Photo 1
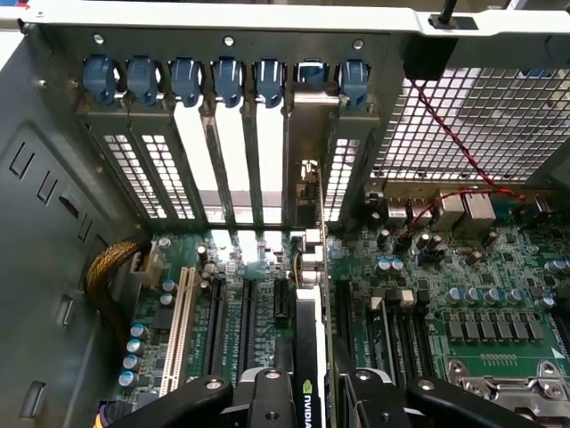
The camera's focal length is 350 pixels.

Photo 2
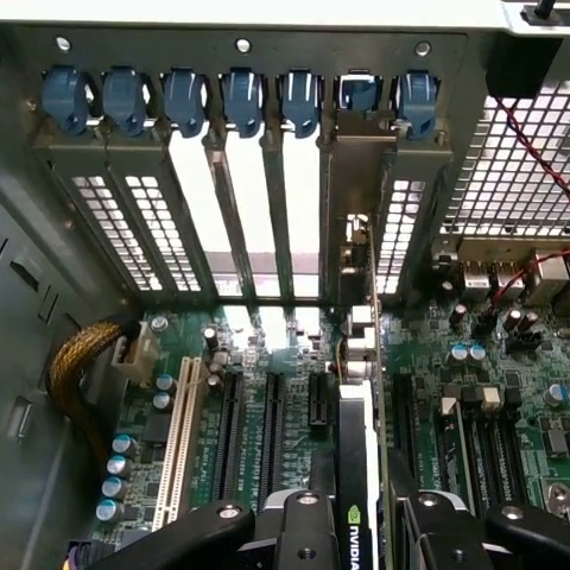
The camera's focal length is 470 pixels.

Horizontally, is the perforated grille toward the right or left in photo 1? left
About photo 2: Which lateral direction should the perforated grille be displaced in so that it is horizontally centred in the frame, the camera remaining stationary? right
